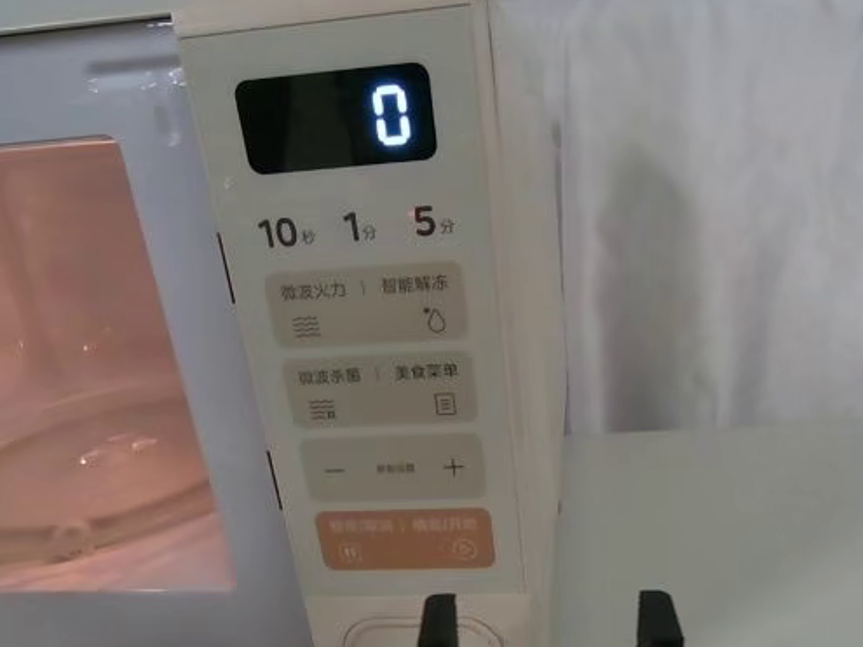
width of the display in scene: 2.3 cm
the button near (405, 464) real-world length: 5.8 cm
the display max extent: 5.2 cm
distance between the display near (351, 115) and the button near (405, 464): 10.3 cm
